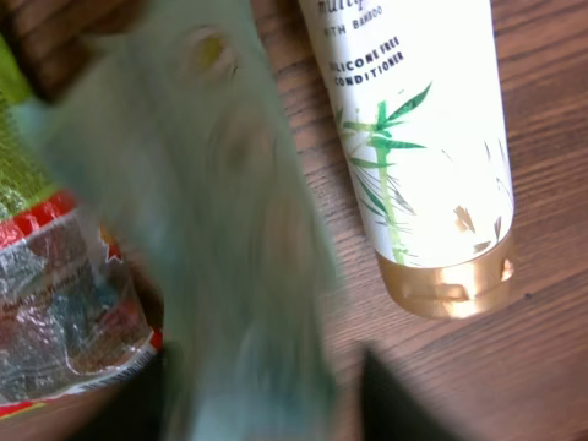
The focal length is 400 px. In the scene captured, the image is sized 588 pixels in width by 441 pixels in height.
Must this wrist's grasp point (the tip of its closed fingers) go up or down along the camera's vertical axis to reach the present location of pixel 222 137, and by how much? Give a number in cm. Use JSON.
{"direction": "up", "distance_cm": 6.0}

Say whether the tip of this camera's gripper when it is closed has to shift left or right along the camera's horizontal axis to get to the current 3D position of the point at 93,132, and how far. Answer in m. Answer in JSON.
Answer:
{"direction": "left", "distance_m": 0.055}

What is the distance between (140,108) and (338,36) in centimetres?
6.5

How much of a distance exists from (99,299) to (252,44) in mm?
109

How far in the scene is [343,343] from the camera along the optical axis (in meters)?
0.219

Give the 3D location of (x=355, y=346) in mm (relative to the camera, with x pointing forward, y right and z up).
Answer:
(221, 33, -68)

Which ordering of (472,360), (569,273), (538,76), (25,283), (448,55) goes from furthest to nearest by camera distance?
(472,360)
(569,273)
(538,76)
(25,283)
(448,55)

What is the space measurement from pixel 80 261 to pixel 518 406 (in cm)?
29.4

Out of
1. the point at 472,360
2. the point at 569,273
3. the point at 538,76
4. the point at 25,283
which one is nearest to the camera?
the point at 25,283

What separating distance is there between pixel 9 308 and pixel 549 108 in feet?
0.702

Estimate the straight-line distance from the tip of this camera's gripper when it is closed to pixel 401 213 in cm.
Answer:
6.3

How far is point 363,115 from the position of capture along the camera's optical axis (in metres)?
0.104

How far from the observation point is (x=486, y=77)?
11.4 cm

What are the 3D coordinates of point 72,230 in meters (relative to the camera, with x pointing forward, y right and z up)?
(0.132, -0.077, -0.004)

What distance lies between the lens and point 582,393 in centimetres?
28.6

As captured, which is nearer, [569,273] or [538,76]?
[538,76]

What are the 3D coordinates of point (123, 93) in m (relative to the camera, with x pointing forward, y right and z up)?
(0.120, -0.054, 0.040)

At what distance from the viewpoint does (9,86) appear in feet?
0.346

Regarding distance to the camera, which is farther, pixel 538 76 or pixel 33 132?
pixel 538 76

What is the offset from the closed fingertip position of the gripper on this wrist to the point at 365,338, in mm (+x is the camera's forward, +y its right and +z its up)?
(125, 48, -30)

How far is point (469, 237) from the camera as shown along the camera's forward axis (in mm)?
131

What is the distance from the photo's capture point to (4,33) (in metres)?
0.113

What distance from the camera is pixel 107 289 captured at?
151mm

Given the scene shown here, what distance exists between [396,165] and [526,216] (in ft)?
0.363

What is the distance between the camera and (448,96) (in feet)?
0.367

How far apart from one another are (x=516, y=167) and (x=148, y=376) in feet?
0.546

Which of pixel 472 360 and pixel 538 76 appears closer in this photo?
pixel 538 76
